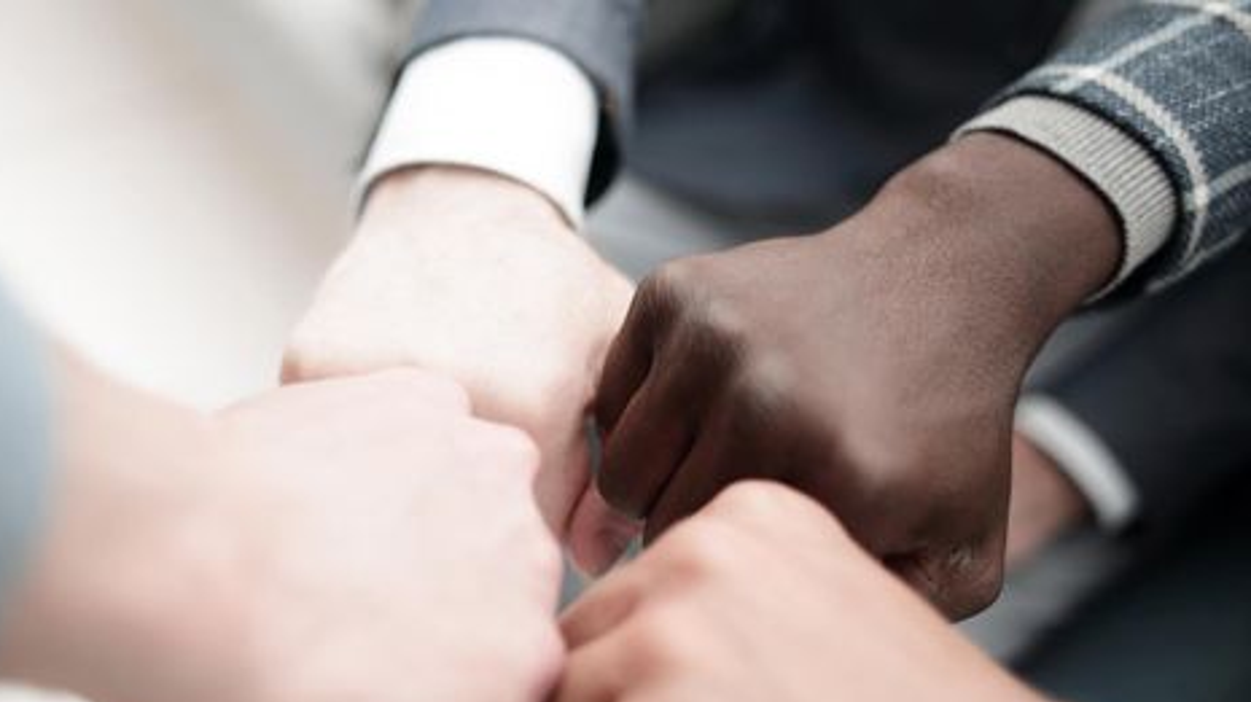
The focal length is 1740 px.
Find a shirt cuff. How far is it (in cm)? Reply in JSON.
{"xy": [493, 119], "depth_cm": 61.3}
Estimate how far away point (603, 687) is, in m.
0.471
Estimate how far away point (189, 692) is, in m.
0.458
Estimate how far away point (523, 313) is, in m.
0.571
